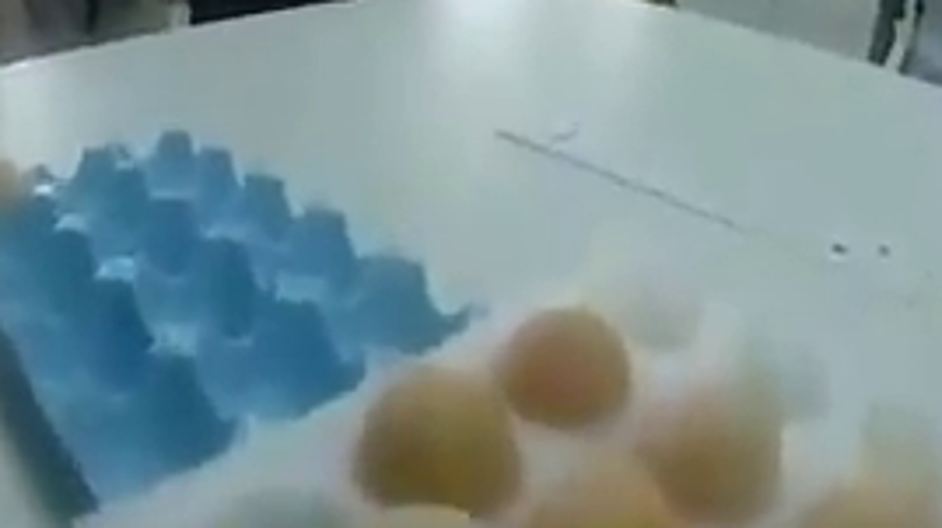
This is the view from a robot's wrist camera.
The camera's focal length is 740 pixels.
the blue egg tray near (169, 305) range from camera - 25.2 centimetres
the pale tan egg near (565, 365) breadth - 3.9 centimetres
camera depth of the pale tan egg near (565, 365) - 20.5 centimetres
